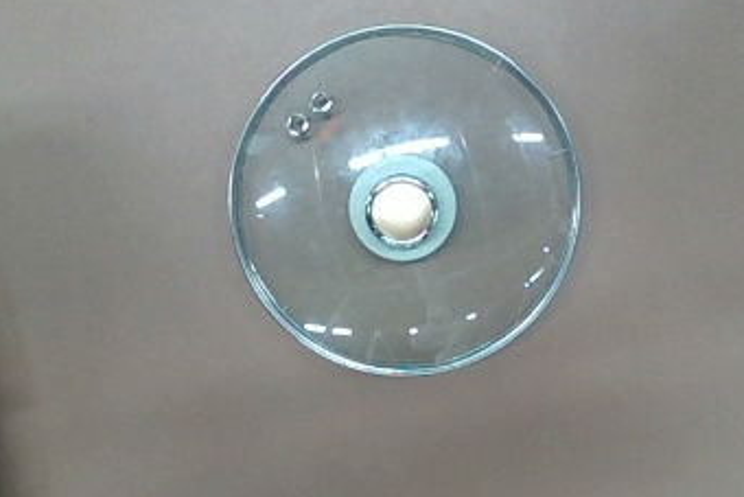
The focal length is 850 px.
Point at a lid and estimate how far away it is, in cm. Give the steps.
Pixel: (405, 187)
Opposite edges: (230, 200), (578, 200)
Size in the image = 578 - 230 = 348 px
Real size ≈ 23.9 cm
Distance from the camera = focal length × real size / size in the image = 850 × 23.9 / 348 = 58.4 cm
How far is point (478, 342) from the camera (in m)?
0.596
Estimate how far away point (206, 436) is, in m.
0.607
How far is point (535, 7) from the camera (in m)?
0.564
